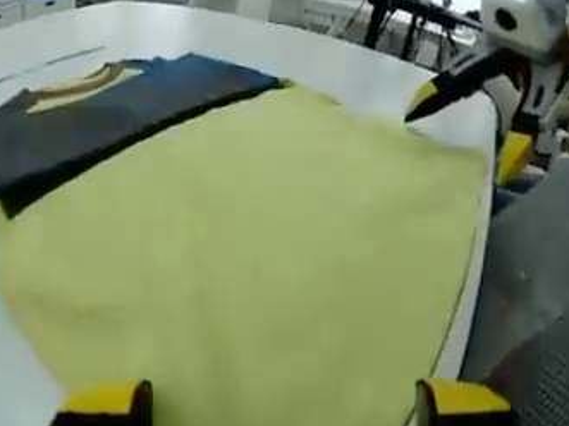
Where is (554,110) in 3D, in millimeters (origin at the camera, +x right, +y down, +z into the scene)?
(231, -91, 240)

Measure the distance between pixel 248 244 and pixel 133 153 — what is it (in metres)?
0.12

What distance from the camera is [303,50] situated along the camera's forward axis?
58.4 centimetres

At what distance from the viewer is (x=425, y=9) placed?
2.288 ft

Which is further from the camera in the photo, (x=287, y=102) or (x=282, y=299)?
(x=287, y=102)

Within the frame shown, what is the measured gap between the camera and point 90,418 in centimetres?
7.4

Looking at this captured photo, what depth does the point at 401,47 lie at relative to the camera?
1.84 metres

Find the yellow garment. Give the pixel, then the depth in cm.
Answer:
[248, 275], 17.5 cm

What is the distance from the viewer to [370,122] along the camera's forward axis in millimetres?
357

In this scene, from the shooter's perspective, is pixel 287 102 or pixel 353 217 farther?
pixel 287 102

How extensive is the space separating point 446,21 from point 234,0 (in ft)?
11.69

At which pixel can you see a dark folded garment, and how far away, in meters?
(81, 114), 0.281 meters

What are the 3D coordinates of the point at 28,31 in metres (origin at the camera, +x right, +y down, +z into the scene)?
(-0.596, -0.438, 0.618)

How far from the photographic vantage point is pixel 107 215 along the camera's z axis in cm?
19.0

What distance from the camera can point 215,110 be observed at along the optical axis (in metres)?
0.32

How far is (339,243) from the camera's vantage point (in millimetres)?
205

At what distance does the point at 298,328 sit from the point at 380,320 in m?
0.04

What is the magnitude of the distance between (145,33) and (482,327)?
68.0 centimetres

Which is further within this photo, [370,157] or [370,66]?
[370,66]
